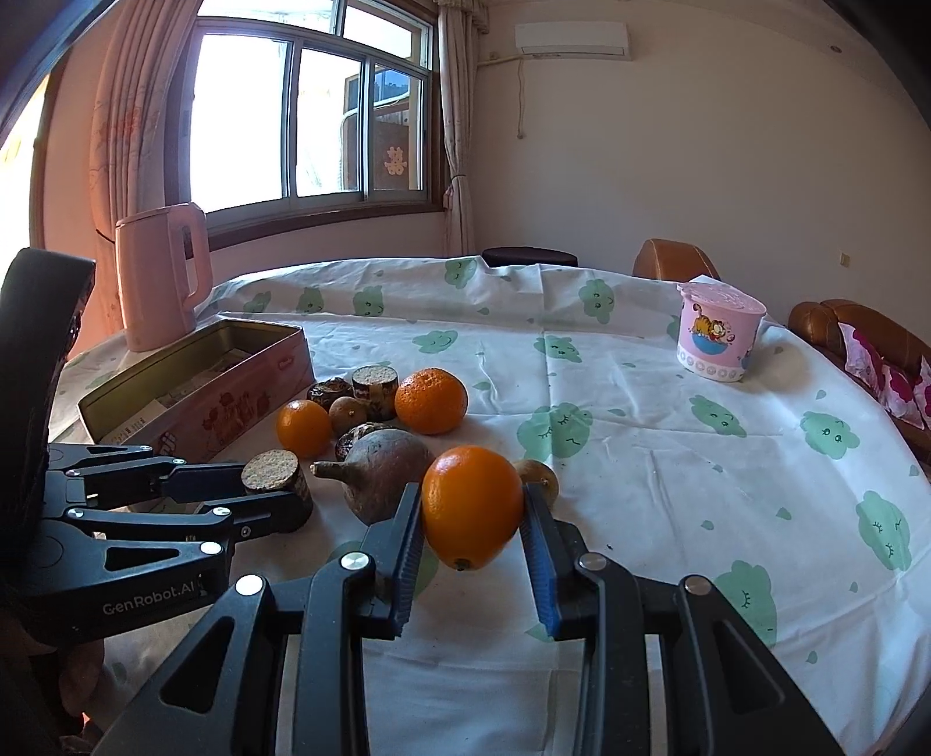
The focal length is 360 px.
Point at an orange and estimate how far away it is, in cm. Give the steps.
Location: (470, 492)
Edge pixels: (422, 507), (523, 507)
Size in the image = 523 − 422 = 101 px
True size ≈ 2.9 cm
Depth = focal length × true size ÷ size in the image = 360 × 2.9 ÷ 101 = 10.3 cm
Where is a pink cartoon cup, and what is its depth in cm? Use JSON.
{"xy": [719, 326], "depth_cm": 27.7}
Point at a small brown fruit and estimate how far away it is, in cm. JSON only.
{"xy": [531, 471], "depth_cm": 16.8}
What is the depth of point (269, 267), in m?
1.23
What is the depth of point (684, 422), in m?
0.24
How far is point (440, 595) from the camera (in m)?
0.13
